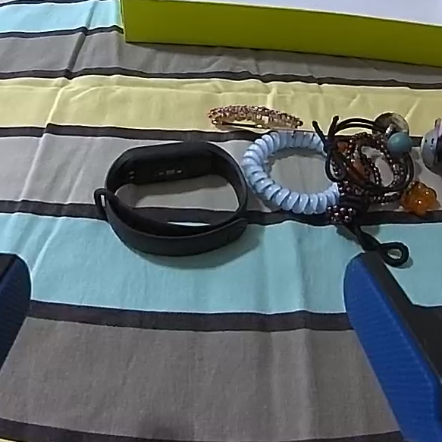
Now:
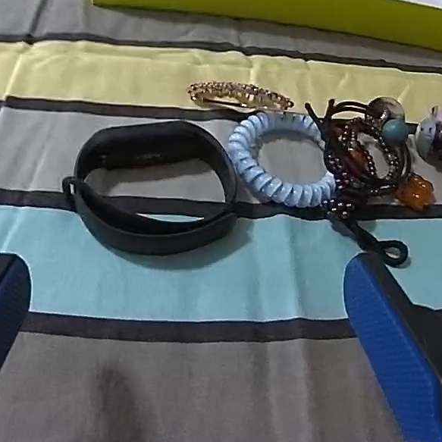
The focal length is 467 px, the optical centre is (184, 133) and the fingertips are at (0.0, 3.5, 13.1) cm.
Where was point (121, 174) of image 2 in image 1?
[148, 189]
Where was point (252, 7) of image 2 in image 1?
[271, 38]
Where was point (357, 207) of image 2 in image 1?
[359, 212]
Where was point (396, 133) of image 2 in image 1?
[400, 146]
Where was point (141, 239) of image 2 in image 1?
[160, 240]
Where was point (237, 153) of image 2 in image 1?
[250, 167]
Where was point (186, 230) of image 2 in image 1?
[199, 232]
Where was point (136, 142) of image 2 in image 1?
[159, 159]
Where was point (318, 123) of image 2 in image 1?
[324, 139]
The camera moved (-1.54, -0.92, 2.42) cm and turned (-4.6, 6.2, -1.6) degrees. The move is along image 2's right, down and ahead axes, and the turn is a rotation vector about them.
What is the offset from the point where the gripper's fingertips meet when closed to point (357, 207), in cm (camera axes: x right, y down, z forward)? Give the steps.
Same point in image 1: (359, 212)
Lens distortion: large, but it mostly cancels out here
Corrected for the turn = (359, 212) rotated by (4.6, -6.2, 1.6) degrees = (300, 176)
Shift in x = 300 - 357 = -57 px
Pixels from centre = 300 - 184 = 116 px
Depth = (focal length * move right - pixels from centre * move ahead) / shift = (467 * (-1.54) - 116 * 2.42) / (-57) = (-719.18 - 280.72) / (-57) = -999.9 / (-57) = 17.5 cm
Right of the camera: about 6.9 cm
Down from the camera: about 2.9 cm
Offset = (right, down, depth) - fingertips = (6.9, 2.9, 17.5) - (0.0, 3.5, 13.1) = (6.9, -0.6, 4.4) cm
Between the fingers? no
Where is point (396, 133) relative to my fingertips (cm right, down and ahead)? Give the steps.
Same point in image 1: (400, 146)
Lens distortion: large, but it mostly cancels out here
Corrected for the turn = (400, 146) rotated by (4.6, -6.2, 1.6) degrees = (342, 114)
Shift in x = 342 - 396 = -54 px
Pixels from centre = 342 - 184 = 158 px
Depth = (focal length * move right - pixels from centre * move ahead) / shift = (467 * (-1.54) - 158 * 2.42) / (-54) = (-719.18 - 382.36) / (-54) = -1101.54 / (-54) = 20.4 cm
Right of the camera: about 10.0 cm
Down from the camera: about 0.0 cm
Offset = (right, down, depth) - fingertips = (10.0, 0.0, 20.4) - (0.0, 3.5, 13.1) = (10.0, -3.5, 7.3) cm
Between the fingers? no
